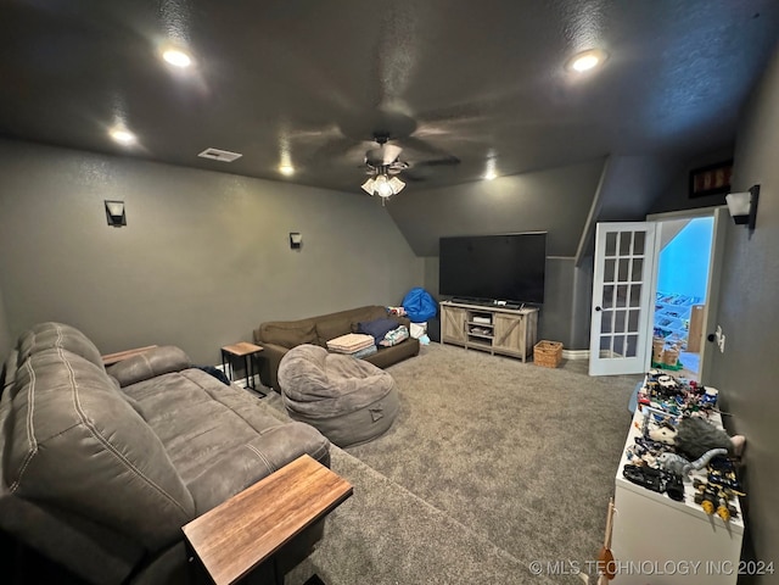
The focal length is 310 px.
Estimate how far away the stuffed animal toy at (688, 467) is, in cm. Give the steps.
Edge pixels: (658, 460), (727, 454)
Real span ~ 31.7 cm
Span in the image = sqrt((727 - 658)**2 + (460 - 454)**2) = 69 px
Distance = focal length * real span / span in the image = 310 * 31.7 / 69 = 142.4 cm
